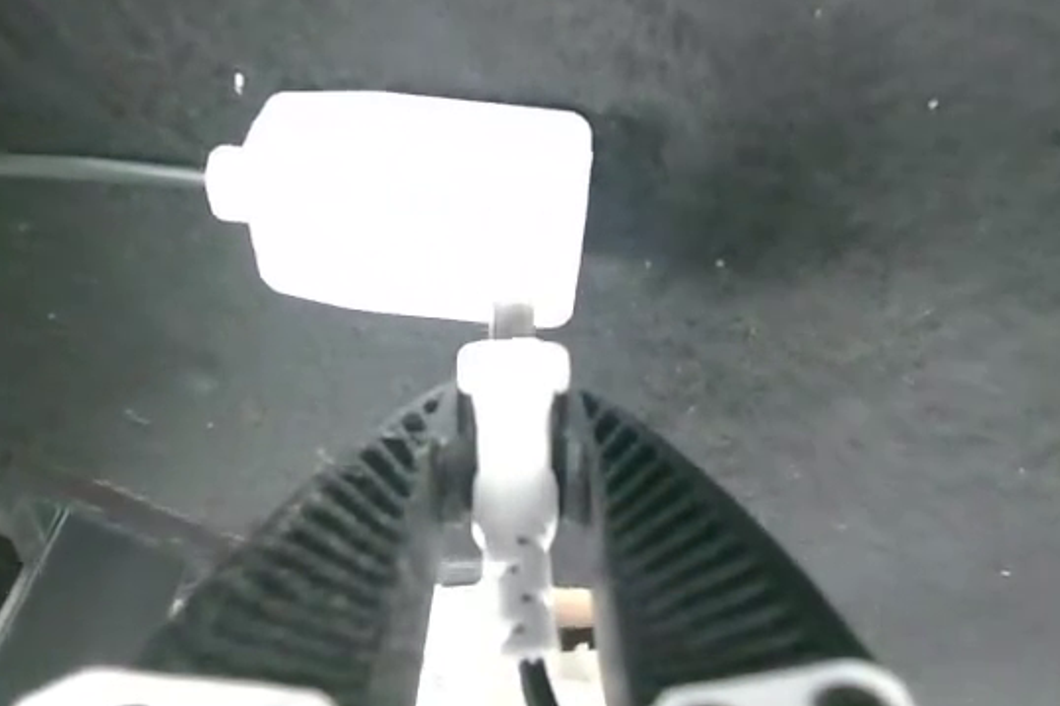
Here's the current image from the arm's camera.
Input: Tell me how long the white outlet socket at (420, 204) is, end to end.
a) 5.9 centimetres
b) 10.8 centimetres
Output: a)
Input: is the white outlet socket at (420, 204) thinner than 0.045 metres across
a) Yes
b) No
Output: a)
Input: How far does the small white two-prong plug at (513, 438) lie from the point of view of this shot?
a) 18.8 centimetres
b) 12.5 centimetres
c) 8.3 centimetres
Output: b)
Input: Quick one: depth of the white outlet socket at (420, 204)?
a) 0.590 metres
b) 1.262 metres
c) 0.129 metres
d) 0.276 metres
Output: c)
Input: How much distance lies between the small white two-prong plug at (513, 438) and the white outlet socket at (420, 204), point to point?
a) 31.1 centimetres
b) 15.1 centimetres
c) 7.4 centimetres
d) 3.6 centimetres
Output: d)
